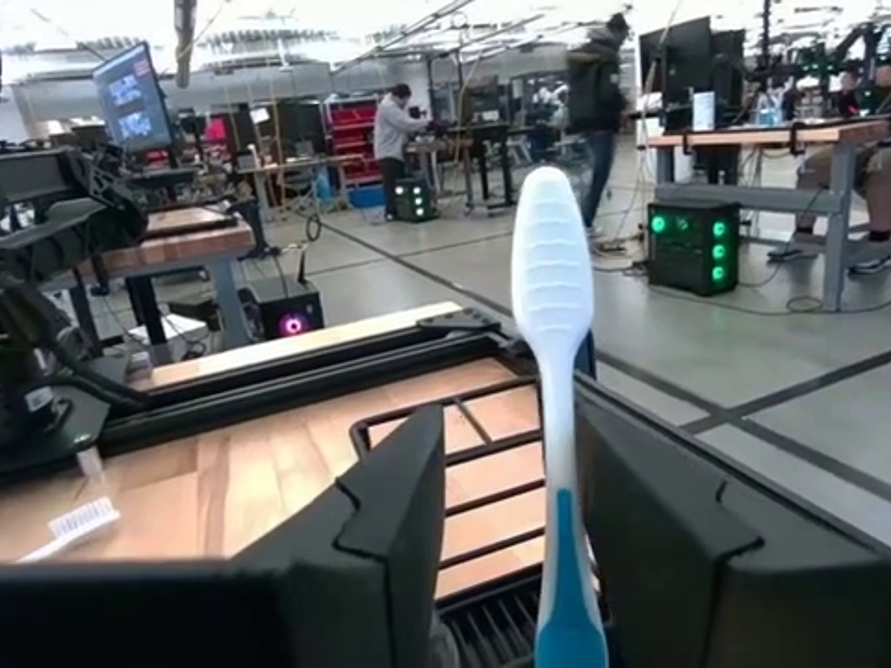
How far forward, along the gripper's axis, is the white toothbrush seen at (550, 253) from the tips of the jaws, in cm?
2.4 centimetres
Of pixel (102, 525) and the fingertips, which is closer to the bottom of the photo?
pixel (102, 525)
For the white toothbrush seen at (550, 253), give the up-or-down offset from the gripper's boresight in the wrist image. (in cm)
up: 2.7 centimetres
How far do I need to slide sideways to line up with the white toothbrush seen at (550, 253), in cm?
right: 0.8 centimetres
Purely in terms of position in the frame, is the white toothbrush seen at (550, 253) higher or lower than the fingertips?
higher
